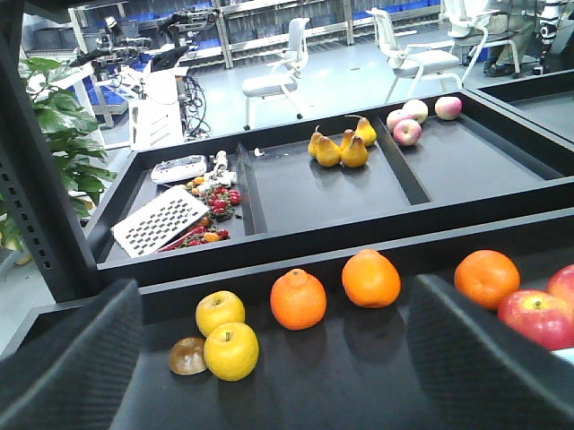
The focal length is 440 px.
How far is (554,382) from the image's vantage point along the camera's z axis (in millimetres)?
75

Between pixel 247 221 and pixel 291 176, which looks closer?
pixel 247 221

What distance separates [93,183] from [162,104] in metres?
1.108

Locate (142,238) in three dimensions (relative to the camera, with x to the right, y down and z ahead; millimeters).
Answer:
(-320, 101, 1058)

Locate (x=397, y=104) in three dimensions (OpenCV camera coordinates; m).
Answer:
(0.392, -0.299, 1.453)

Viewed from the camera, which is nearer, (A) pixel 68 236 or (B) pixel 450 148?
(A) pixel 68 236

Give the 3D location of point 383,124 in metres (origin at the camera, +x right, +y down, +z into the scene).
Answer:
(0.351, -0.239, 1.477)

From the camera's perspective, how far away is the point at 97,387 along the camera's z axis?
8.1cm

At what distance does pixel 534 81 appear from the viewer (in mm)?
1453

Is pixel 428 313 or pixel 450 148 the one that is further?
pixel 450 148

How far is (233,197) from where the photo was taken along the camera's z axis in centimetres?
118.3

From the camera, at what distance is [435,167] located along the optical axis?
1.183 meters

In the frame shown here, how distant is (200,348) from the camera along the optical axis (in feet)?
2.302

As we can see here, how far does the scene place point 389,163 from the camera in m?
1.244

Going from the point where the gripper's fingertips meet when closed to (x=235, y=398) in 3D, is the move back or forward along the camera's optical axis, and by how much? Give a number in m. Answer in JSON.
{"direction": "forward", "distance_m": 0.521}

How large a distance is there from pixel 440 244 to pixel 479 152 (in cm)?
53.6

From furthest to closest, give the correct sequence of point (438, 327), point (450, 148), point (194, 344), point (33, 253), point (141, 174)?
point (141, 174), point (450, 148), point (33, 253), point (194, 344), point (438, 327)

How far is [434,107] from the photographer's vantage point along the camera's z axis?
1487 millimetres

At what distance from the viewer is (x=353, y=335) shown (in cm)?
70.9

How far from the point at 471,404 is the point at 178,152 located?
146.3 centimetres

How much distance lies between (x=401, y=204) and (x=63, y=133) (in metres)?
1.764

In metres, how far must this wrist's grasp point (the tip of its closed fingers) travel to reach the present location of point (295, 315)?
0.605

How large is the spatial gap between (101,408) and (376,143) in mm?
1358

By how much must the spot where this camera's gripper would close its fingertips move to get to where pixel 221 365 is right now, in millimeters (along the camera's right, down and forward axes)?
(-79, 211, 516)

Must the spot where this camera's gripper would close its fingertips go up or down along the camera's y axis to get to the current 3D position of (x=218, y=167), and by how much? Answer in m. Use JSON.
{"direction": "up", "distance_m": 0.116}

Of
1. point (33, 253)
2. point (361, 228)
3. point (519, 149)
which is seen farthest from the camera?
point (519, 149)

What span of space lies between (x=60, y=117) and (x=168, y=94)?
4.013 feet
